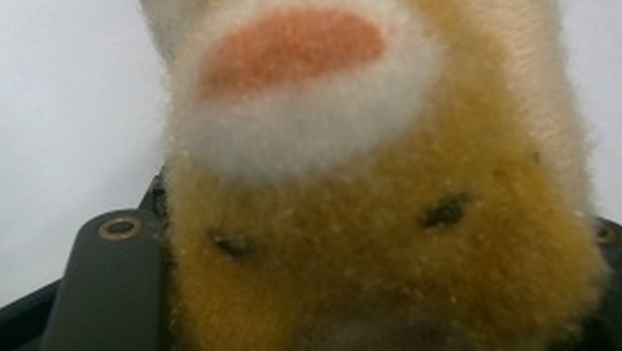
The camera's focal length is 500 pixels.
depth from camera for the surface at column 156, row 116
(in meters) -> 0.215 meters.
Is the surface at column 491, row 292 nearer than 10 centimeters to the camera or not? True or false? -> True.
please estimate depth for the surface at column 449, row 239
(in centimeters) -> 6.1 centimeters.
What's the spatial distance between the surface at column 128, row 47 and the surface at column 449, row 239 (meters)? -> 0.202 meters.
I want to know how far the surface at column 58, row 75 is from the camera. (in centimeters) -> 21.8 centimeters.
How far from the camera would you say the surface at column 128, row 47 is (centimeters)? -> 22.3 centimeters.
